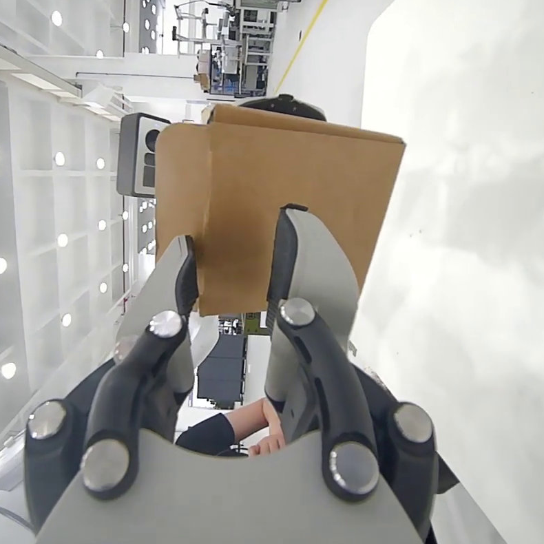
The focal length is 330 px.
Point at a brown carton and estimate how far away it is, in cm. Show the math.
Pixel: (226, 175)
Edges: (250, 311), (286, 116)
Size in the image = sqrt((286 - 250)^2 + (311 - 116)^2) = 198 px
True size ≈ 8.9 cm
Distance = focal length * true size / size in the image = 330 * 8.9 / 198 = 14.8 cm
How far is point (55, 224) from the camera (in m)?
4.74
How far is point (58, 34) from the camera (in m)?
4.38
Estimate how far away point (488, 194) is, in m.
0.31
